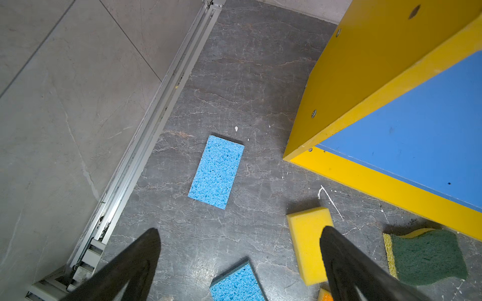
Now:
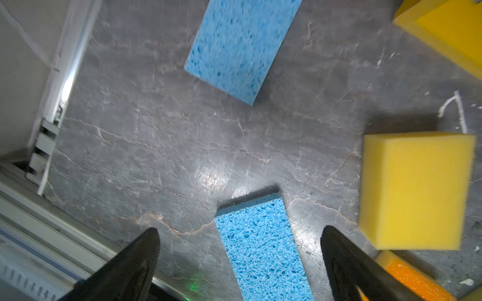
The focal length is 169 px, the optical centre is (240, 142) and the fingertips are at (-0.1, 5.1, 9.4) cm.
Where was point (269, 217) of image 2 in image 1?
[243, 279]
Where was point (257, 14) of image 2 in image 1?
[221, 166]
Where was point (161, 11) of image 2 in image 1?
[175, 168]
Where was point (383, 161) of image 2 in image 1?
[293, 229]
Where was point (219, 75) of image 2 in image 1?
[206, 196]
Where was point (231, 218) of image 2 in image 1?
[220, 286]
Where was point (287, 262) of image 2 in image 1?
out of view
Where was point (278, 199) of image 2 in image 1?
[246, 265]
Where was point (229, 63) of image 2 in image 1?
[210, 190]
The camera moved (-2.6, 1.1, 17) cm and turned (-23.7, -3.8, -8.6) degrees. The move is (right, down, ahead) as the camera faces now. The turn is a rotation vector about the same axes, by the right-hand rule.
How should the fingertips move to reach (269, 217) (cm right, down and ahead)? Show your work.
In image 1: (243, 279)
Lens distortion: small, but non-square pixels can throw off triangulation
Depth by eye ≈ 17.6 cm
Right of the camera ≈ 3.0 cm
Down from the camera ≈ 7.3 cm
Offset = (right, down, depth) − fingertips = (3.0, 7.3, 17.6) − (-0.1, 5.1, 9.4) = (3.1, 2.2, 8.2) cm
Between the fingers? no
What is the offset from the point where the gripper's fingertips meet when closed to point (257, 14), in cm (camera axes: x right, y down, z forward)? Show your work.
In image 1: (221, 166)
Lens distortion: small, but non-square pixels can throw off triangulation
Depth by eye ≈ 15.1 cm
Right of the camera ≈ 1.5 cm
Down from the camera ≈ -10.8 cm
Offset = (right, down, depth) − fingertips = (1.5, -10.8, 15.1) − (-0.1, 5.1, 9.4) = (1.6, -15.9, 5.7) cm
Between the fingers? no
